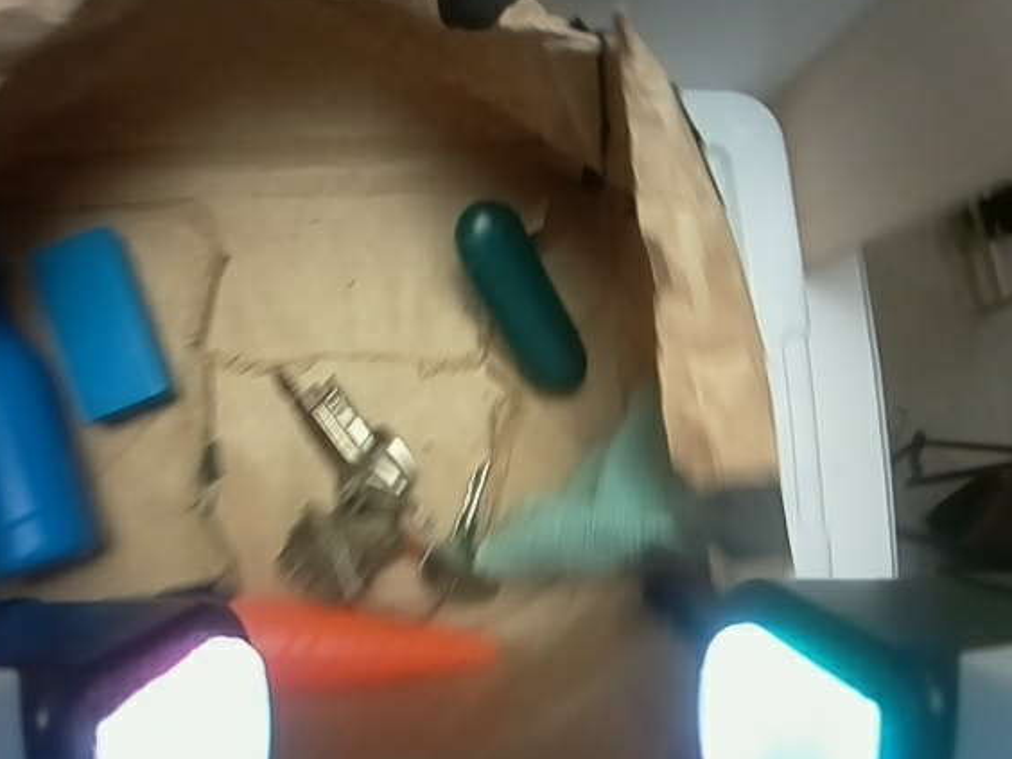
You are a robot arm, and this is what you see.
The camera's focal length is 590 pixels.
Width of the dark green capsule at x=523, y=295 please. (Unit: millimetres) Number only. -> 24
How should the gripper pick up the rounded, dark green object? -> Close the fingers across its narrow middle, gently and evenly, so that it doesn't roll or slip away.
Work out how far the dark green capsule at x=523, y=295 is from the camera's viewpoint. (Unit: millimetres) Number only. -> 205
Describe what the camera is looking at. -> The view looks down into an open cardboard box holding a few scattered objects, including blue ones, a dark green rounded one, a blurry orange-red one and some small metal pieces. Two brightly lit gripper fingers show at the bottom corners, and a white surface is visible beyond the box on the right.
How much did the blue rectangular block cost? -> I can't tell that from the photo.
